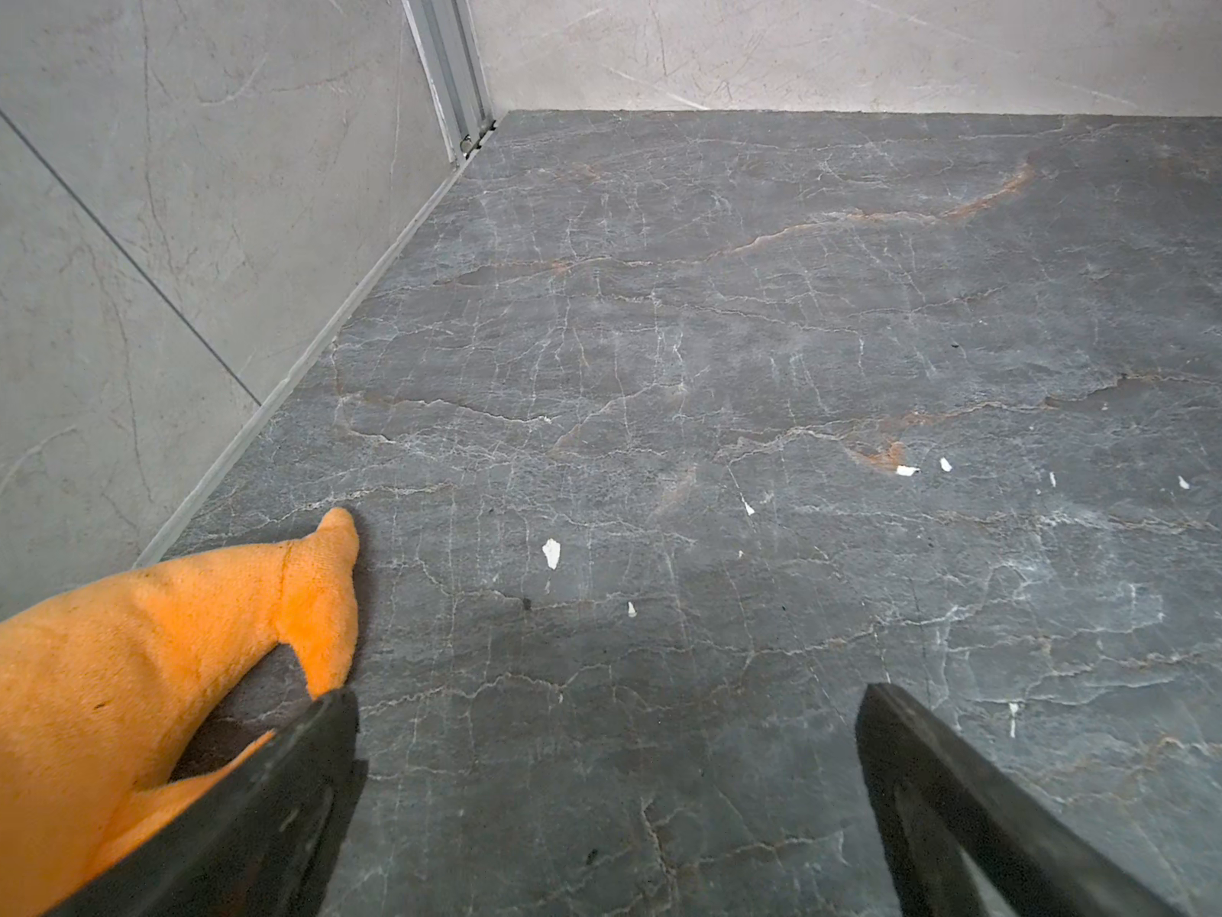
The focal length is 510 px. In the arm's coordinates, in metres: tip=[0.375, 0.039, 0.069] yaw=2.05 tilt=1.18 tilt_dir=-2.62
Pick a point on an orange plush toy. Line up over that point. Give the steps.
Orange plush toy: at (39, 727)
Going straight down, the gripper lands at: (631, 785)
Offset right in the image ≈ -0.122 m
Offset up in the image ≈ 0.004 m
Image right, in the arm's axes = (cos(yaw), sin(yaw)) = (cos(2.05), sin(2.05)) = (-0.461, 0.887)
Image up, in the arm's axes = (-sin(yaw), cos(yaw)) = (-0.887, -0.461)
Move = offset right × image right + offset up × image up = -0.122 × (-0.461, 0.887) + 0.004 × (-0.887, -0.461) = (0.053, -0.110) m
New position = tip + move = (0.375, 0.039) + (0.053, -0.110) = (0.428, -0.071) m
Distance to move = √(0.053² + (-0.110)²) = 0.122 m
Lined up to begin with (within 0.02 m)? 0.122 ≥ 0.02, so no
